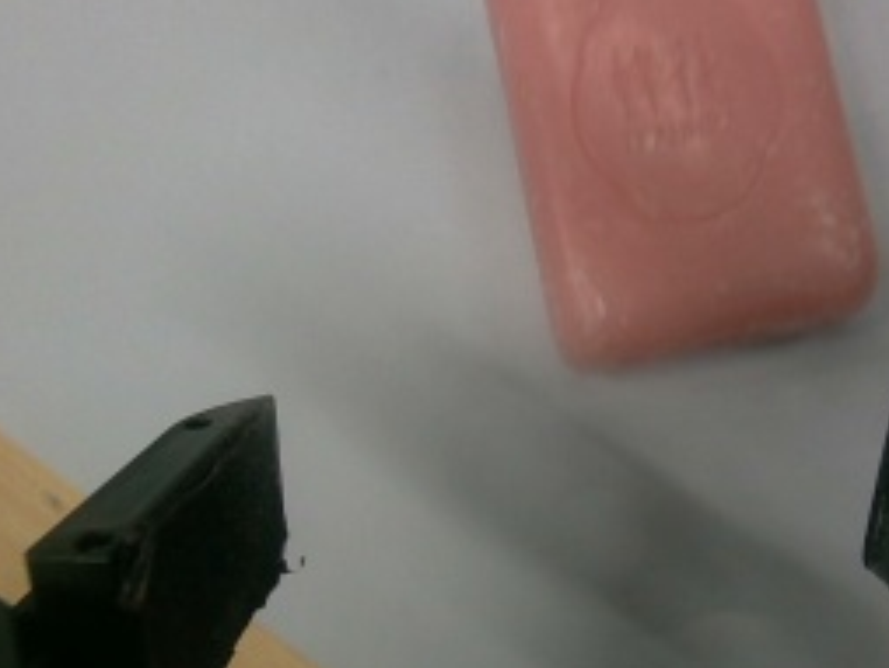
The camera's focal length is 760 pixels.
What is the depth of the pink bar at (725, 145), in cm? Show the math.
Actual span ≈ 5.2 cm
Opposite edges: (526, 186), (845, 121)
Span in the image = √((845 − 526)² + (186 − 121)²) = 326 px
Distance from the camera = focal length × actual span ÷ span in the image = 760 × 5.2 ÷ 326 = 12.1 cm
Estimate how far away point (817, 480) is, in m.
0.145
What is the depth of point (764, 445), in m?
0.147
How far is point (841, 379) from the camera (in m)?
0.146
